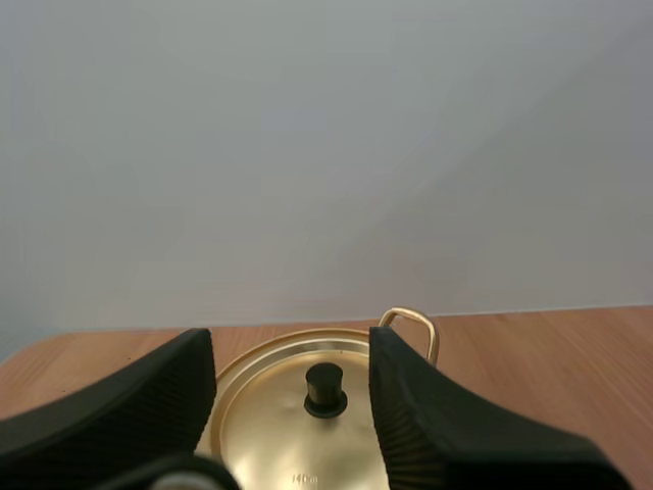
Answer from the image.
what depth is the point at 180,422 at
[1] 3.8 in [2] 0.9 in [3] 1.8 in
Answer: 1
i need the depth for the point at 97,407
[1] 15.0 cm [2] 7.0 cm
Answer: 2
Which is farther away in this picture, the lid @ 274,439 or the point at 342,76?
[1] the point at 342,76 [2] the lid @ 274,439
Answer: 1
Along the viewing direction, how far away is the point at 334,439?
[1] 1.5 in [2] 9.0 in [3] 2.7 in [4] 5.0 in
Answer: 2
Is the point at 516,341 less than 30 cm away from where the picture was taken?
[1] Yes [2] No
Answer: 2
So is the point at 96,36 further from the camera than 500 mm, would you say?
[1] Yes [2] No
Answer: 2
